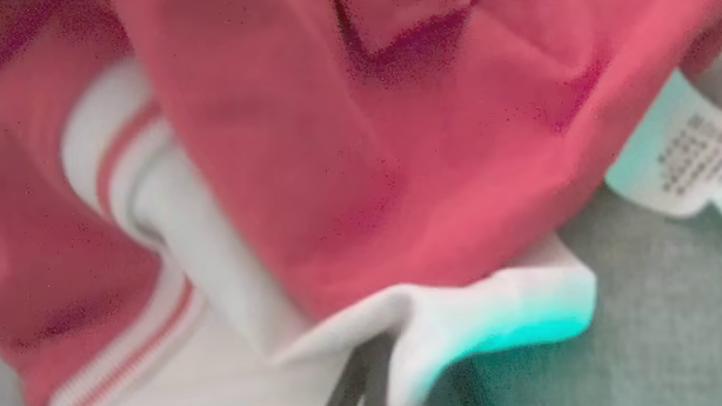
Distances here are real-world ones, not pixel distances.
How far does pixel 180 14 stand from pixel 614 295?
8.6cm

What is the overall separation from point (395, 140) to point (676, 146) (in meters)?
0.059

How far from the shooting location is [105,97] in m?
0.109

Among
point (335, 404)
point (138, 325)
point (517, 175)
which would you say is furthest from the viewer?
point (138, 325)

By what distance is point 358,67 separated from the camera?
134mm

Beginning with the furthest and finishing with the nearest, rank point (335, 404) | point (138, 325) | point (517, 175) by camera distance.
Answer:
point (138, 325) > point (517, 175) > point (335, 404)

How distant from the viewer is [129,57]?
11.0 centimetres

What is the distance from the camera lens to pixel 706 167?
0.377ft

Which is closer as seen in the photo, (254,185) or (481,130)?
(254,185)

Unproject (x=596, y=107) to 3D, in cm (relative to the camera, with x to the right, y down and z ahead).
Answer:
(4.4, -1.7, 10.9)

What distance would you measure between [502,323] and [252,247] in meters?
0.044

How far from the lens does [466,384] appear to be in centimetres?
8.5

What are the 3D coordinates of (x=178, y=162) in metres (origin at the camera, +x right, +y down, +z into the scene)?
(-0.031, -0.006, 0.105)

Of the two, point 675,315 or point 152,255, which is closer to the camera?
point 675,315

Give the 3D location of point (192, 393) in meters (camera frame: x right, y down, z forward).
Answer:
(-0.036, 0.041, 0.122)

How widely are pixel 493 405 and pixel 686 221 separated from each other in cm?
5.1

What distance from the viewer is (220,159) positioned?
0.100m

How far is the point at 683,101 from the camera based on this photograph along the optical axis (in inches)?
5.15

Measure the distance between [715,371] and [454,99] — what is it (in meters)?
0.075

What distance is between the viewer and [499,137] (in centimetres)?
12.3

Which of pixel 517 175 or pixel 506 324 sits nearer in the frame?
pixel 506 324

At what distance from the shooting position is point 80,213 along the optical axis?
0.129 metres

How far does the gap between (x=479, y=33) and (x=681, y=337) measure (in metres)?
0.079
